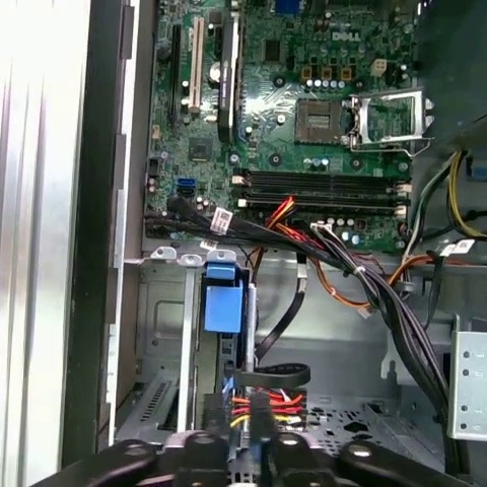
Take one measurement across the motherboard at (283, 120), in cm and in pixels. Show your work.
Real span ≈ 24.0 cm
Opposite edges: (151, 114), (412, 127)
Apparent span = √((412 − 151)² + (127 − 114)²) = 261 px
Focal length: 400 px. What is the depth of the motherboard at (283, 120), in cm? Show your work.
Depth = focal length × real span ÷ apparent span = 400 × 24.0 ÷ 261 = 36.8 cm
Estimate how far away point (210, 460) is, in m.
0.100
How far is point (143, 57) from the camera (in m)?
0.348
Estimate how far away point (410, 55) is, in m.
0.373
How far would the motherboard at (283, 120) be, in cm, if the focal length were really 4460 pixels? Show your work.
Depth = focal length × real span ÷ apparent span = 4460 × 24.0 ÷ 261 = 410.1 cm
